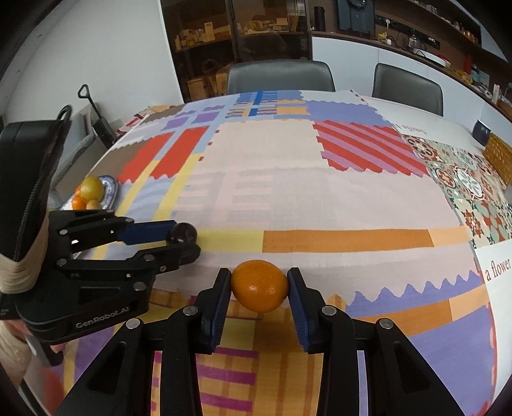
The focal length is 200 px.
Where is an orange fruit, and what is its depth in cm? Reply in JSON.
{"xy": [258, 283], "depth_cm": 10.4}
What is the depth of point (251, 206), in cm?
21.5
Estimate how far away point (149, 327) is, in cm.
6.5
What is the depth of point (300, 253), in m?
0.173
